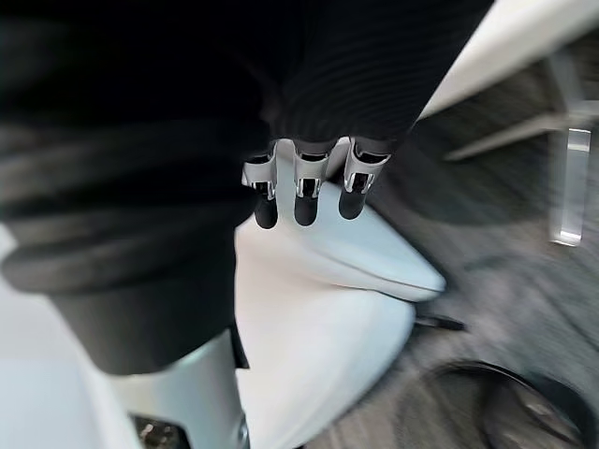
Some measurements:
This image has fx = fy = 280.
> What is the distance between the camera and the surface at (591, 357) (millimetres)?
423 mm
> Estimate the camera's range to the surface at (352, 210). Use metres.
0.167 m
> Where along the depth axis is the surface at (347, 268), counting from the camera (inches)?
15.9 in
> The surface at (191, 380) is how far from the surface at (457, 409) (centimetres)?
64.4 cm
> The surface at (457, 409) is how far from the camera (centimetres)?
52.9 cm
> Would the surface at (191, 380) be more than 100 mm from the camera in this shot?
Nope
